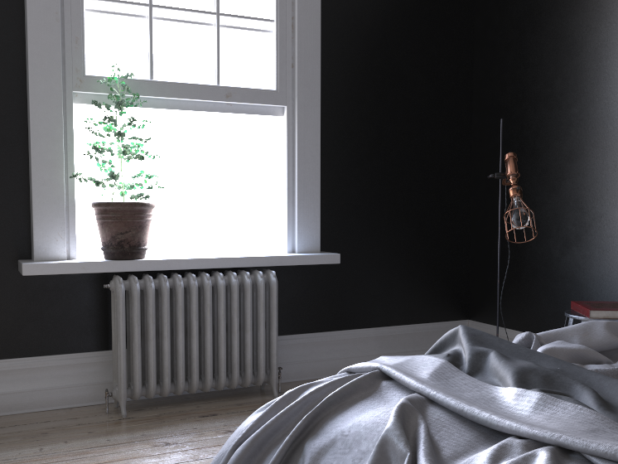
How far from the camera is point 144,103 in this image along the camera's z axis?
4620 millimetres

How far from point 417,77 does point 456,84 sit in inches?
14.5

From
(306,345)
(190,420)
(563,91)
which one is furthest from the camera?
(306,345)

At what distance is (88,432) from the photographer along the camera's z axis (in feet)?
13.1

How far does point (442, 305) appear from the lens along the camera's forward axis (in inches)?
225

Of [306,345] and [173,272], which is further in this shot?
[306,345]

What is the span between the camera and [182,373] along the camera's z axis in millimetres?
4433

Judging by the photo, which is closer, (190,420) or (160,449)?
(160,449)

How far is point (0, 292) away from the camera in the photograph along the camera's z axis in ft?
14.3

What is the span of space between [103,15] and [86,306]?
1.75 m

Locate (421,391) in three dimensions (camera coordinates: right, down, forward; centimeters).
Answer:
(33, 47, 214)

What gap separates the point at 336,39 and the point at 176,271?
1977mm

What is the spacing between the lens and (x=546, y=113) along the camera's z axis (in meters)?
5.02

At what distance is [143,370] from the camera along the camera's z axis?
453cm

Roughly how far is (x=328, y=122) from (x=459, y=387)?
330 cm

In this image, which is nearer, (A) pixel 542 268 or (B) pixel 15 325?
(B) pixel 15 325

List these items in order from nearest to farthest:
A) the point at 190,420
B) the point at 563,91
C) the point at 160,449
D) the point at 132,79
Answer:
the point at 160,449 < the point at 190,420 < the point at 132,79 < the point at 563,91

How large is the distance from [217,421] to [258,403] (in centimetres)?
44

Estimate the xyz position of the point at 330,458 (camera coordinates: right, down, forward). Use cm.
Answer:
(6, 64, 204)

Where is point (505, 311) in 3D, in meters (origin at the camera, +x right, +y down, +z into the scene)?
(1.47, 0.59, 5.42)

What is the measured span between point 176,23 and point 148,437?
2.51 metres

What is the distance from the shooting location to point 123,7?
14.8 feet

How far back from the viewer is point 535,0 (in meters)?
5.11
